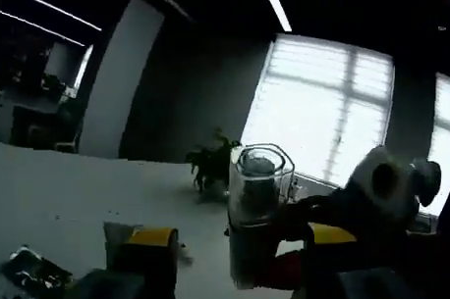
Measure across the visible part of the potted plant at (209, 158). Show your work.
Real size: about 38.2 cm
Edges: (200, 192), (219, 129)
Apparent size = sqrt((219 - 200)^2 + (192 - 129)^2) = 66 px
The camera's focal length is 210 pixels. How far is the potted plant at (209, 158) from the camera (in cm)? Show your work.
Depth = focal length * real size / apparent size = 210 * 38.2 / 66 = 121.5 cm
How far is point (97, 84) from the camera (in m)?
2.26
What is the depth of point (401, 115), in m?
1.94
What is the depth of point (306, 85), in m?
2.57
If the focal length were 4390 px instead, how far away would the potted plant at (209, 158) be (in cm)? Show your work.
Depth = focal length * real size / apparent size = 4390 * 38.2 / 66 = 2540.9 cm
